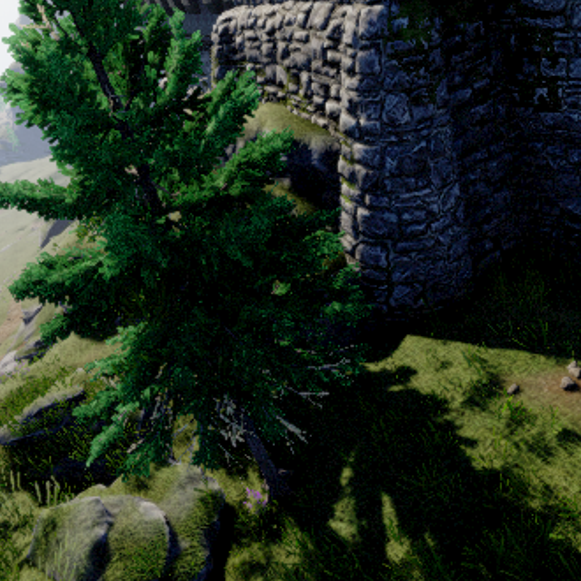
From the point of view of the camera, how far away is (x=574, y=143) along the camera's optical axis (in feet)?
49.5

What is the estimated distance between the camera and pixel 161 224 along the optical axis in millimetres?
8476

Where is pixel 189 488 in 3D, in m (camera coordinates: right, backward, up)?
(-2.32, -13.18, -4.28)

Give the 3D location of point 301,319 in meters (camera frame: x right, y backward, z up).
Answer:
(0.16, -9.98, -0.43)

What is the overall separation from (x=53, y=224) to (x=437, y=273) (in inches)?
2708

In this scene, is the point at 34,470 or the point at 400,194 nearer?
the point at 400,194

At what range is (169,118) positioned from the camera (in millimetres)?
8085

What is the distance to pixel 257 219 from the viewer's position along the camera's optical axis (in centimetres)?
741

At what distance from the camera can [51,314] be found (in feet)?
137

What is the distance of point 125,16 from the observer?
289 inches

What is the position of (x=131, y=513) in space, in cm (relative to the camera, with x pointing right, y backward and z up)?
(-339, -1237, -454)

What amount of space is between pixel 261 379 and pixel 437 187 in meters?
7.81

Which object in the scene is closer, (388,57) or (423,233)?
(388,57)

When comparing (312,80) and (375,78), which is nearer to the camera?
(375,78)

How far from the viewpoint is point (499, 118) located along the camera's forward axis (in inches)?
616

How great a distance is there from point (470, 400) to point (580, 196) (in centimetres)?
677

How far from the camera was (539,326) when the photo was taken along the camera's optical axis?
13751 mm

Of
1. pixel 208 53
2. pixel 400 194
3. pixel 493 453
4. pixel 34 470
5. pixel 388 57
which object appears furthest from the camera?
pixel 208 53

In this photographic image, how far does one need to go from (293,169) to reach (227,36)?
7208mm

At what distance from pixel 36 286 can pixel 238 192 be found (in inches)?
140

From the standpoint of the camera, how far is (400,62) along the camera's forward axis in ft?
43.4

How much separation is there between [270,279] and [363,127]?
6856mm

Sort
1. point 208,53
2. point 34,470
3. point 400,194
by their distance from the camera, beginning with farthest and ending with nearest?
point 208,53
point 34,470
point 400,194
